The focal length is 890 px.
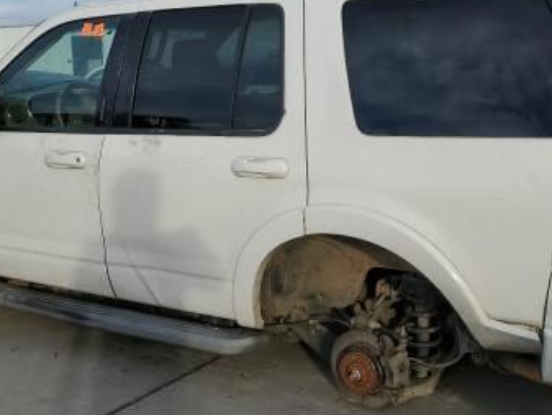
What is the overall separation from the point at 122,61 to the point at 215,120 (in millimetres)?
700

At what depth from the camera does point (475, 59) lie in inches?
135

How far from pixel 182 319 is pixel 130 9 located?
1574 mm

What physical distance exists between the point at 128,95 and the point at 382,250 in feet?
4.92

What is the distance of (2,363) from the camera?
4.95 metres

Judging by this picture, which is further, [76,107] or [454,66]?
[76,107]

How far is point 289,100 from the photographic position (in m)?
3.84

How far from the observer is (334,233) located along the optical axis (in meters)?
3.72

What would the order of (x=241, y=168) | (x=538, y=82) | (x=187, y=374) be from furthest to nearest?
(x=187, y=374), (x=241, y=168), (x=538, y=82)

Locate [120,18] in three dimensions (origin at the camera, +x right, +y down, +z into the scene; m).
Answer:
(-0.78, -0.95, 4.52)

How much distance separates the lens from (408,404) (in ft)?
13.7

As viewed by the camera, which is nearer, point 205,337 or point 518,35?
point 518,35

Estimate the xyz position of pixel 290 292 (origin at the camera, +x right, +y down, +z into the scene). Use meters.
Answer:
(0.07, 0.39, 4.14)

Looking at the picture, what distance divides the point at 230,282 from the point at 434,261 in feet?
3.38

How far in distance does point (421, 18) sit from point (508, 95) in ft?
1.65

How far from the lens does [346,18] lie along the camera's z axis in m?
3.75

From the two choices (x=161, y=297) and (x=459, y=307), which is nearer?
(x=459, y=307)

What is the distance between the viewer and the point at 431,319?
3.88 meters

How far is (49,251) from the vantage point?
4.75m

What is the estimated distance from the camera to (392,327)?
4.00 m

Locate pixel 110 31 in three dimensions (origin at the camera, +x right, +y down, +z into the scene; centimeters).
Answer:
(-84, -89, 454)

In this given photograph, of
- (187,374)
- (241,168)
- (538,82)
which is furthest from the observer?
(187,374)

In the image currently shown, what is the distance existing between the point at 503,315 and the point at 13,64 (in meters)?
2.98
